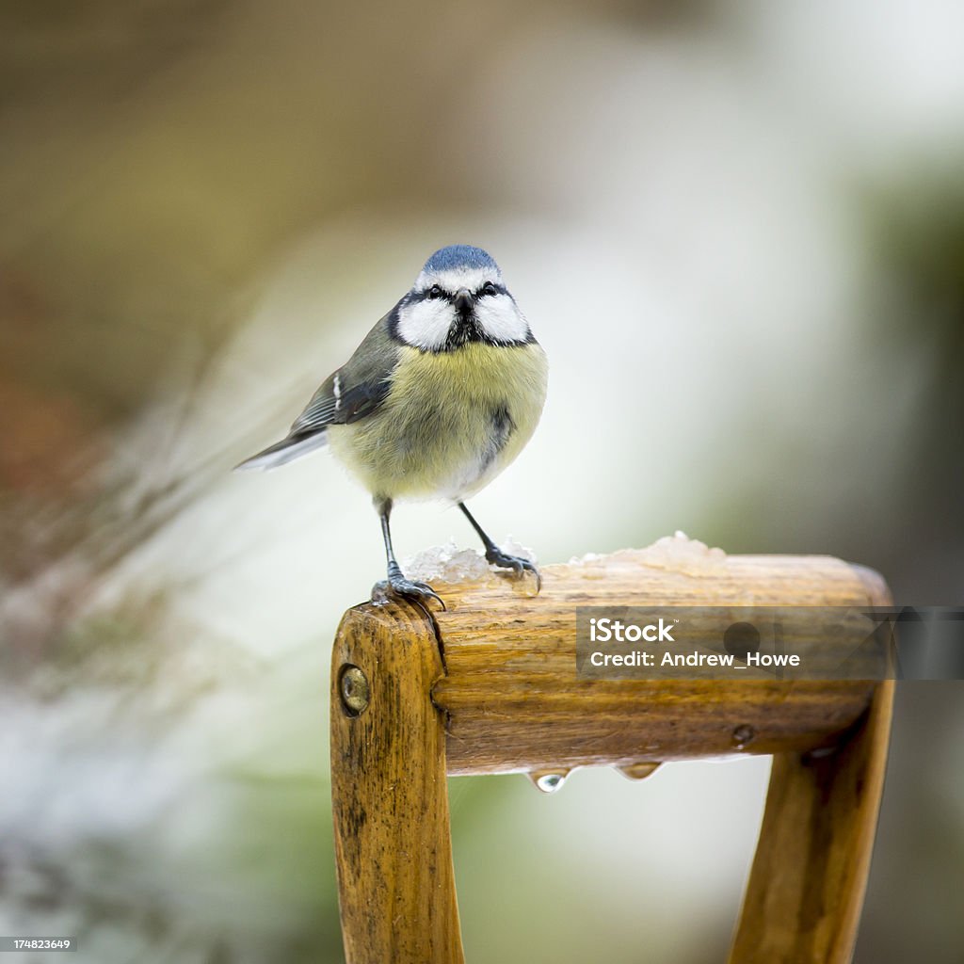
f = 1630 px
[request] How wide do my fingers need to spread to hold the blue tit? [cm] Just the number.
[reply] 4.1
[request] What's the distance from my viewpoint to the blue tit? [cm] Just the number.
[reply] 34.5
